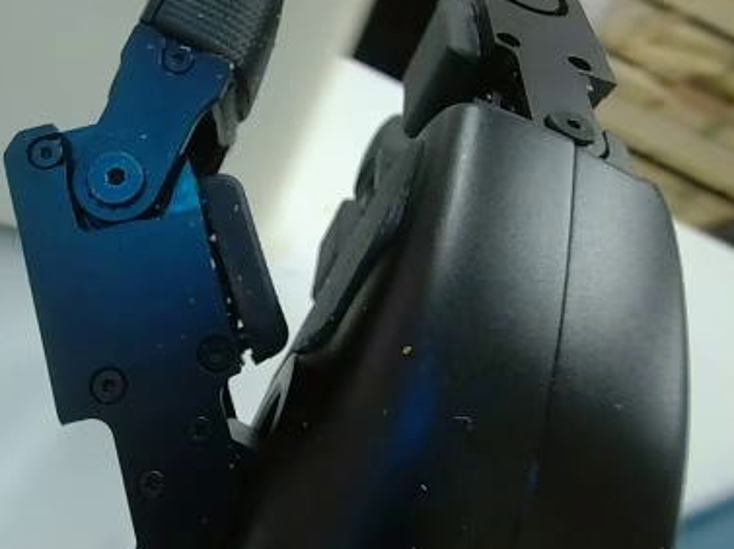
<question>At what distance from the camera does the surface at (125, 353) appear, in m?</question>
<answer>0.067 m</answer>
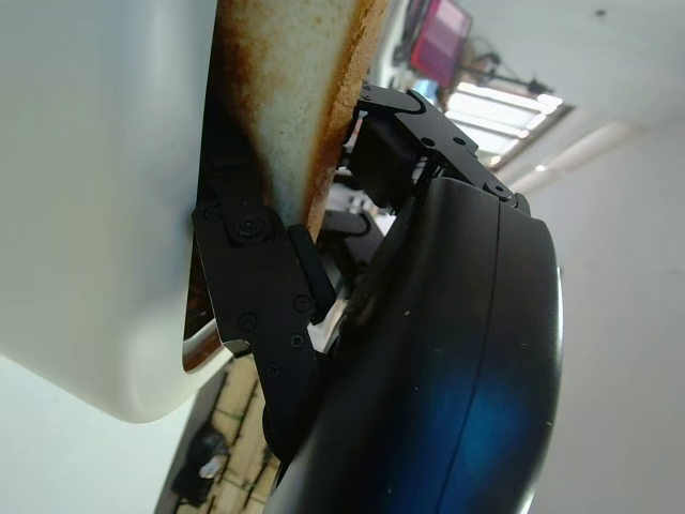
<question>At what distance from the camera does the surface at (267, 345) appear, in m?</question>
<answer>0.070 m</answer>
